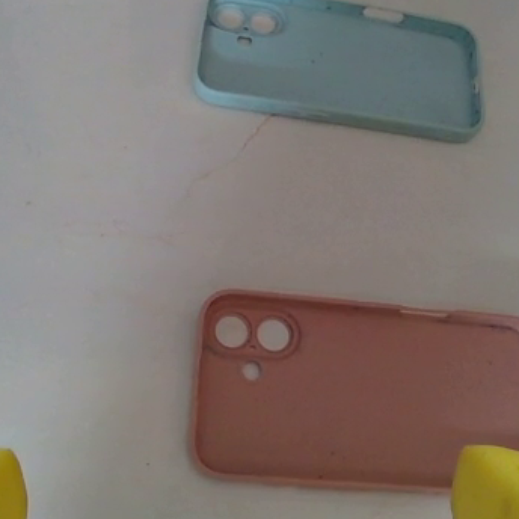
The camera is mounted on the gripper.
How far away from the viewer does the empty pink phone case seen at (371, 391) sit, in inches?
9.6 in
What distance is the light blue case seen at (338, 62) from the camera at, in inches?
12.3 in
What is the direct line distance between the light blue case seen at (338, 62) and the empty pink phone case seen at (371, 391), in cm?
17.1 cm
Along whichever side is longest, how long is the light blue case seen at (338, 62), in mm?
150 mm
